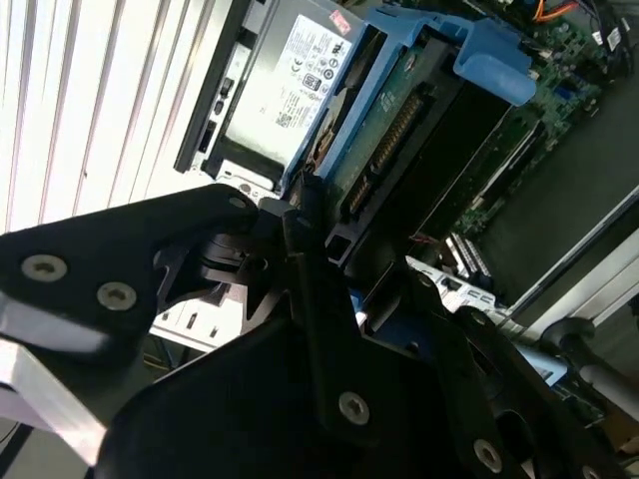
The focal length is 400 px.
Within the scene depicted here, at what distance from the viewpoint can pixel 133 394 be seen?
6.3 centimetres

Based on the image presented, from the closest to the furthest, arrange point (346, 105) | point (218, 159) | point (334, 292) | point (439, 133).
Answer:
point (334, 292) → point (439, 133) → point (346, 105) → point (218, 159)

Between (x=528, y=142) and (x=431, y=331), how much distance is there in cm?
35.1

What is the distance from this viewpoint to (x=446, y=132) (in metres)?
0.109

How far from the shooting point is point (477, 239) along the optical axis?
1.663 feet

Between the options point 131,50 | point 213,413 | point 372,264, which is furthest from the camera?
point 131,50

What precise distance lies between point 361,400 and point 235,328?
0.602 metres

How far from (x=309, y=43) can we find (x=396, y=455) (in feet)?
0.868

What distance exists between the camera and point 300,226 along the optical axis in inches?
4.50

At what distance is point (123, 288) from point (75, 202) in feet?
1.755

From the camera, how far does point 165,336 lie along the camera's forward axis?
0.648 metres

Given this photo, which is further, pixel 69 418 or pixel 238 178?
pixel 238 178

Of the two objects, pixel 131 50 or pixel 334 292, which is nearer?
pixel 334 292

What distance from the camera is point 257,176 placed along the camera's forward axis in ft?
1.019

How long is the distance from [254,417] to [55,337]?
0.111ft

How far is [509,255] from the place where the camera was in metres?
0.433

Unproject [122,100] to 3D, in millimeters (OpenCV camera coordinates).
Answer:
(-222, -156, 447)

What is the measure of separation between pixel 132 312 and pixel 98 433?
0.061ft

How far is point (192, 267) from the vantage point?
102 mm

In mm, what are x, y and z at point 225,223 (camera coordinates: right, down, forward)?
(-24, -4, 101)

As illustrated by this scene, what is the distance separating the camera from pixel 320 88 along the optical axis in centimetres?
28.5

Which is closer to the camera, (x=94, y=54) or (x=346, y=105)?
(x=346, y=105)

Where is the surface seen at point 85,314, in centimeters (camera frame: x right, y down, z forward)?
(-3.7, 1.2, 6.2)
